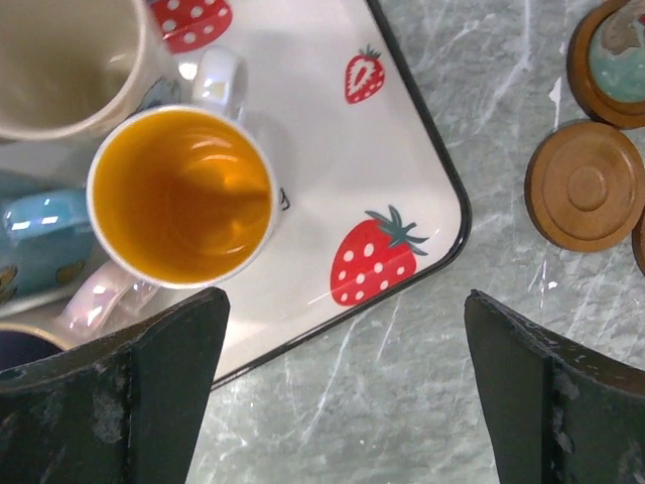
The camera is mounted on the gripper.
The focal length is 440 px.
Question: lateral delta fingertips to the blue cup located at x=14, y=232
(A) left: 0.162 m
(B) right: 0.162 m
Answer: A

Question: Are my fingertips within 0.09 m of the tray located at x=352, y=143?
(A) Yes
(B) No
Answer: B

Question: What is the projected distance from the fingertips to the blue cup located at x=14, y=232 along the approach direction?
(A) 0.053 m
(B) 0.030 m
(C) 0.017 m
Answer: A

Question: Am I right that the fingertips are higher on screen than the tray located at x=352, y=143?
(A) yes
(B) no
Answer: B

